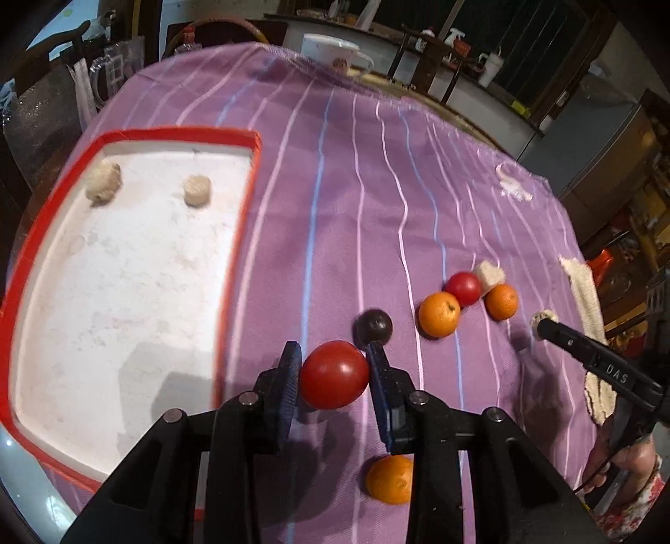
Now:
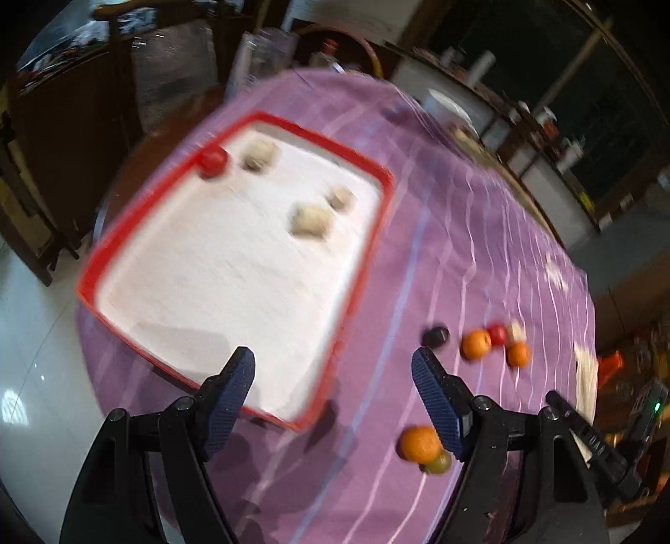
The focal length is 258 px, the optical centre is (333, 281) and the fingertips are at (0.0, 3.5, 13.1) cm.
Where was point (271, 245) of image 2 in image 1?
[124, 288]
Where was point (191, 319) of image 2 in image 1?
[76, 410]
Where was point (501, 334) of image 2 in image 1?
[470, 285]
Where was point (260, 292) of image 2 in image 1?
[124, 354]
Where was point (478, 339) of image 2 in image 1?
[437, 308]
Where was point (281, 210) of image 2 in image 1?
[132, 237]
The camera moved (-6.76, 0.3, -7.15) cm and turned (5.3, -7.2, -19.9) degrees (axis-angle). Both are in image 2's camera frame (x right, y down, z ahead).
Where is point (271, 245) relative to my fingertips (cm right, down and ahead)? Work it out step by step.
Same point in image 1: (124, 288)
Lens distortion: too large to triangulate
Estimated depth ≈ 22.6 cm
Right of the camera ≈ -5.6 cm
Down from the camera ≈ -3.3 cm
Offset = (right, down, depth) - fingertips = (-5.6, -3.3, 22.6) - (0.0, 3.5, 13.1) = (-5.6, -6.8, 9.5) cm
Would the fingertips close on that exact spot? no
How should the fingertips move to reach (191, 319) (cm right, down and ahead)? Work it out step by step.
Same point in image 1: (76, 410)
Lens distortion: too large to triangulate
Estimated depth ≈ 17.3 cm
Right of the camera ≈ -10.8 cm
Down from the camera ≈ 2.9 cm
Offset = (right, down, depth) - fingertips = (-10.8, 2.9, 17.3) - (0.0, 3.5, 13.1) = (-10.8, -0.6, 4.2) cm
Would the fingertips close on that exact spot? no
